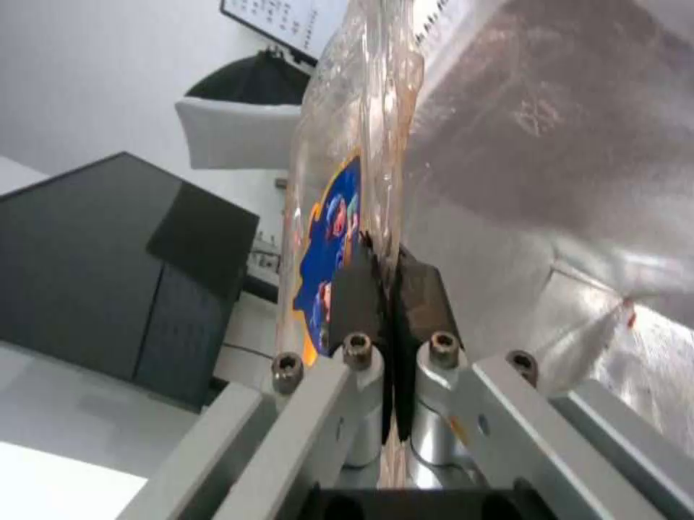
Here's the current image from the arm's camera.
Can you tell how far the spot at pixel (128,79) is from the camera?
2.383 meters

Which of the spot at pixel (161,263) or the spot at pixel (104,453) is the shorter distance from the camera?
the spot at pixel (104,453)

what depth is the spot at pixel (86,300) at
0.755 meters

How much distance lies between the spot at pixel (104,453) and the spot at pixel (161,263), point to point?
0.395 meters

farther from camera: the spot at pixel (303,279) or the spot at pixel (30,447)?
the spot at pixel (30,447)

